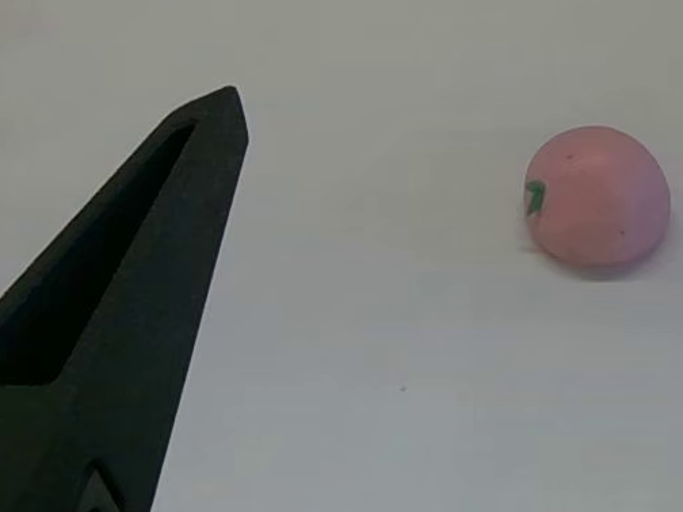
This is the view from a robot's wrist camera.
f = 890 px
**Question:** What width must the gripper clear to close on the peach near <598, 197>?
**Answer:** Around 2.7 inches, I'd say.

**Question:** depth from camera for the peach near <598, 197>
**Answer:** Depth: 15.4 inches.

